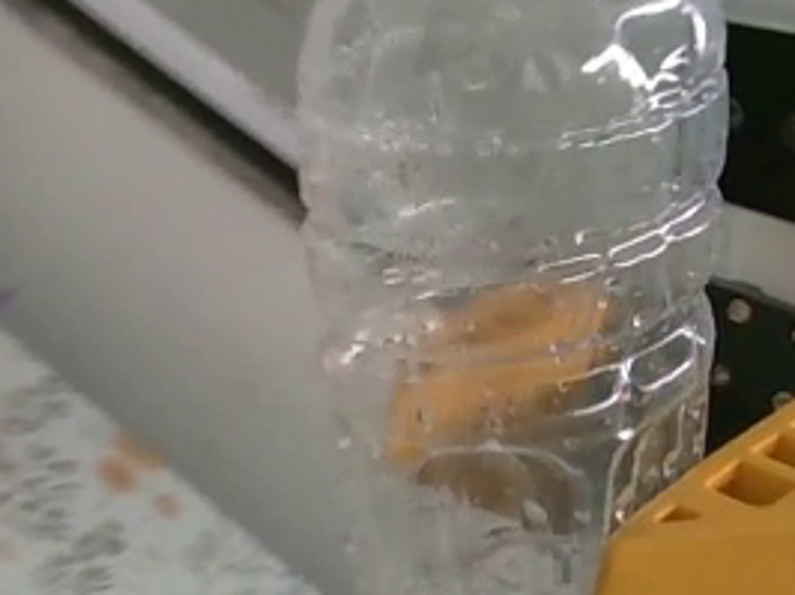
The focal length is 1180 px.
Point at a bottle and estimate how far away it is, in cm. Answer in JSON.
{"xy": [515, 115], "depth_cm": 15.7}
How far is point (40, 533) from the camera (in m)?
0.661
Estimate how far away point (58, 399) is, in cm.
77.3
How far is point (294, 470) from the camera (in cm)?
89.6
